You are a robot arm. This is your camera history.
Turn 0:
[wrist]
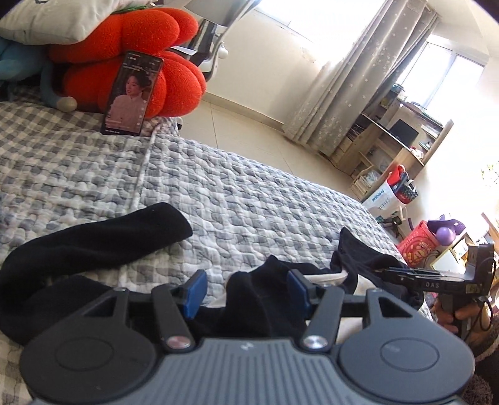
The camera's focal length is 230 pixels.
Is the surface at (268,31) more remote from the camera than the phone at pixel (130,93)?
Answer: Yes.
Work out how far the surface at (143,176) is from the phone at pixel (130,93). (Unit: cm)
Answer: 17.4 cm.
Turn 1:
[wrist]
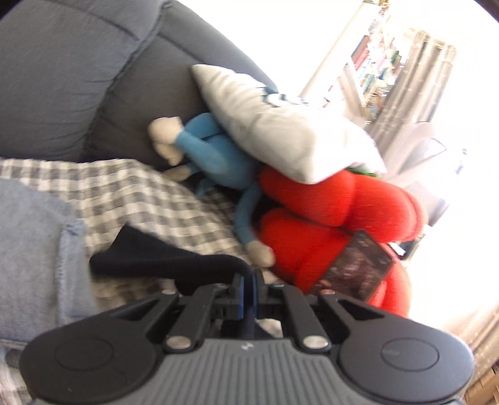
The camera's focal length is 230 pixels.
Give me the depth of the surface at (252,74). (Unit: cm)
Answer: 61.5 cm.
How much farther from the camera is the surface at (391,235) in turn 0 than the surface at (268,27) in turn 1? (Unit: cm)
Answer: 113.5 cm.
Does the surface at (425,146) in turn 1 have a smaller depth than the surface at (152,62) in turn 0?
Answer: No.
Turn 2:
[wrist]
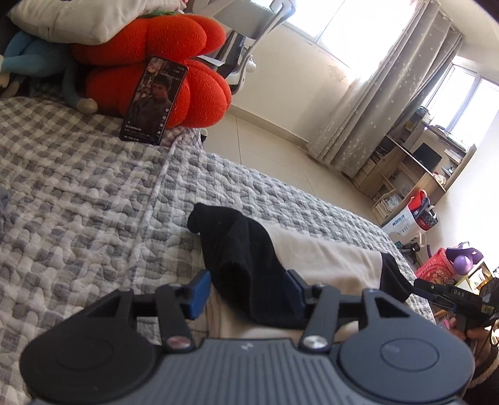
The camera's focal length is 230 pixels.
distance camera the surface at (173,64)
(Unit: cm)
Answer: 33.2 cm.
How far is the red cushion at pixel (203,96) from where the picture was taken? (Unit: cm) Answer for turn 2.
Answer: 41.4 cm.
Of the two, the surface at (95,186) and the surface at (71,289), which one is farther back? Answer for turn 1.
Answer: The surface at (95,186).
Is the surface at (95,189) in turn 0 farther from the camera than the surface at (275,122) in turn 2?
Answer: No.
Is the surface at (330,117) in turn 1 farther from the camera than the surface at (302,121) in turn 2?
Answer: No.
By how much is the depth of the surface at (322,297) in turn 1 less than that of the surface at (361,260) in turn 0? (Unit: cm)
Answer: 30.0 cm.
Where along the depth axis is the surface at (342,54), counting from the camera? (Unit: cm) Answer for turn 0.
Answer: 167.4 cm.
